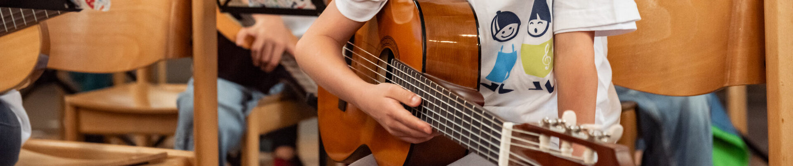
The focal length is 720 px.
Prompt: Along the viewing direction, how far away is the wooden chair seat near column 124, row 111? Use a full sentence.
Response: The depth of the wooden chair seat near column 124, row 111 is 2.0 metres.

